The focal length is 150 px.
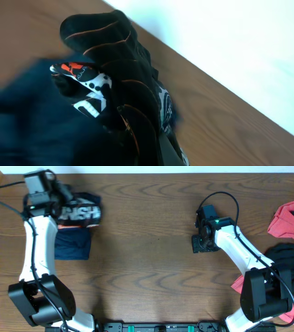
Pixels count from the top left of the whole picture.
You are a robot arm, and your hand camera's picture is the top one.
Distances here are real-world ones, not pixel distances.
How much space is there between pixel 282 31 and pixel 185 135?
0.871 feet

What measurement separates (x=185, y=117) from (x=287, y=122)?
0.948 ft

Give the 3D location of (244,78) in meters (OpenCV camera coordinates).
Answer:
(0.236, -0.010, 0.359)

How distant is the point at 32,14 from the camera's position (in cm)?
33.2

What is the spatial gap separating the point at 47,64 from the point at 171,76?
0.28 metres

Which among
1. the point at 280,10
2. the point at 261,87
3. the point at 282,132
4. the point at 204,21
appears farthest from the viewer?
the point at 282,132

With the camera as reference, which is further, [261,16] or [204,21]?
[204,21]

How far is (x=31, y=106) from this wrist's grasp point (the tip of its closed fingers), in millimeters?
265

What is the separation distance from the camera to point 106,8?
0.40 metres

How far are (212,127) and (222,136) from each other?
1.32 inches

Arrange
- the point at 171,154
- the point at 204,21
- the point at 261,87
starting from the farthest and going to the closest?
the point at 261,87, the point at 204,21, the point at 171,154

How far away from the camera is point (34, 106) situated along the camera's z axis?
26.4cm

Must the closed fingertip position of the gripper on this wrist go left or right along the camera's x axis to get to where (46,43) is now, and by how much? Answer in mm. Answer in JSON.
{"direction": "left", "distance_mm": 217}

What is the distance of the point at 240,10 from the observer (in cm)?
25.7

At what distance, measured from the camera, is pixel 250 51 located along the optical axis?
0.30 m

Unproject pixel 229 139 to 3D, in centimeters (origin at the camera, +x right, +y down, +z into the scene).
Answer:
(20.8, 14.1, 37.6)

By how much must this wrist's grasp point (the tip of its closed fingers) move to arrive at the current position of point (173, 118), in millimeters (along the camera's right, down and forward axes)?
(62, 48, 254)

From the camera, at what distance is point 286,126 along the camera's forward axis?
1.347 ft

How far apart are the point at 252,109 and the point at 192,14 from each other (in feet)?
1.09

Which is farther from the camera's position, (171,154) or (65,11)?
(65,11)

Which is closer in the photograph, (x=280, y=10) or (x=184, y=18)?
(x=280, y=10)

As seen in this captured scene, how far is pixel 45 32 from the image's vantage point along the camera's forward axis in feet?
1.07

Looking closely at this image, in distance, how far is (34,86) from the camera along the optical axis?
0.28 m

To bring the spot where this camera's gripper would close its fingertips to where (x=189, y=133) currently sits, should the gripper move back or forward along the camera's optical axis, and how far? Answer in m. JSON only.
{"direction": "forward", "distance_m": 0.253}

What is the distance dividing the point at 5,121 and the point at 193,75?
405 millimetres

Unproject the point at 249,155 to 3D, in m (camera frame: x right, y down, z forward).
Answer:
(0.261, 0.185, 0.378)

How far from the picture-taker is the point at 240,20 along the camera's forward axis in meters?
0.27
